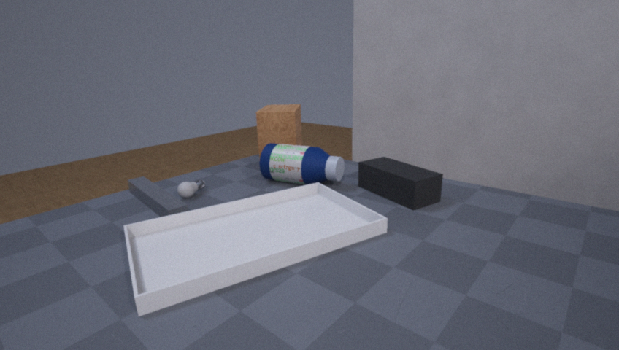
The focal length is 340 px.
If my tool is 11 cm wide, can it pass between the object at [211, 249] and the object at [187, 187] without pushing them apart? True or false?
False
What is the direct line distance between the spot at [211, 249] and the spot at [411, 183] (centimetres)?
Approx. 21 cm
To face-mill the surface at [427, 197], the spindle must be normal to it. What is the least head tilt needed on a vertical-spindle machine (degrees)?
Approx. 90 degrees
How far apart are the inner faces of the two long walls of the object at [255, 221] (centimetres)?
Approx. 11 cm
